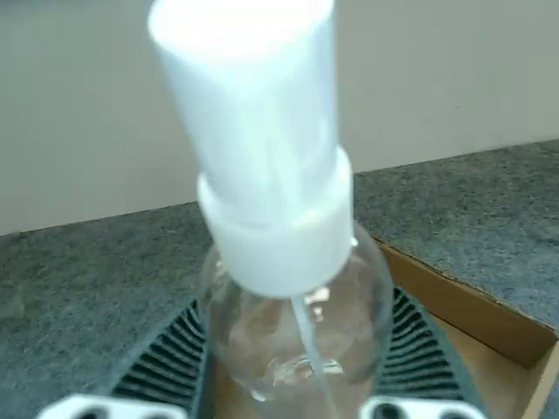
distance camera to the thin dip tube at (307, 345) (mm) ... 93
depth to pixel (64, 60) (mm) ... 322
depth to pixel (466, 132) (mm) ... 386
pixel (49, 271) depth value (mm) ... 371
